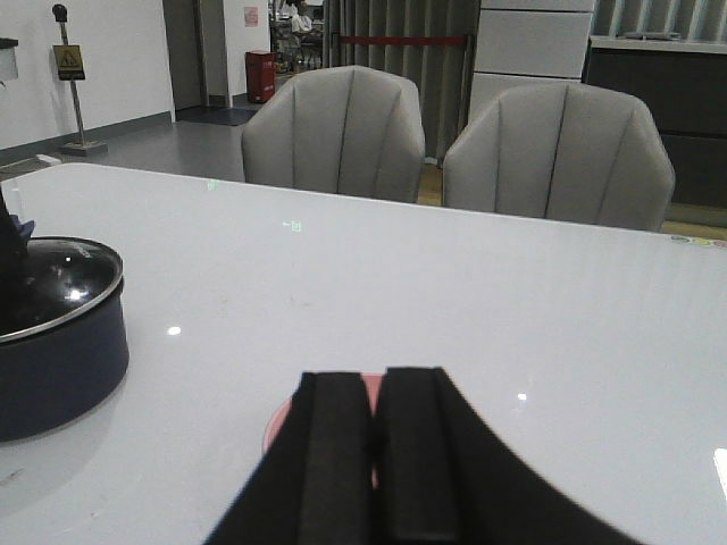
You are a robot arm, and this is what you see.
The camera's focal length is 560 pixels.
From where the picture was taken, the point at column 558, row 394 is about 49.1 cm away.
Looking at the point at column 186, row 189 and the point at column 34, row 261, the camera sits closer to the point at column 34, row 261.
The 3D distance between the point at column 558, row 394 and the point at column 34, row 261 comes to 45.8 cm.
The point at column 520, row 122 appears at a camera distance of 127.1 cm.
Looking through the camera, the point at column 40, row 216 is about 85.6 cm away.
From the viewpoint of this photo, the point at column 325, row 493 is 8.1 cm away.
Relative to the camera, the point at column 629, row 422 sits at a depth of 46.0 cm.
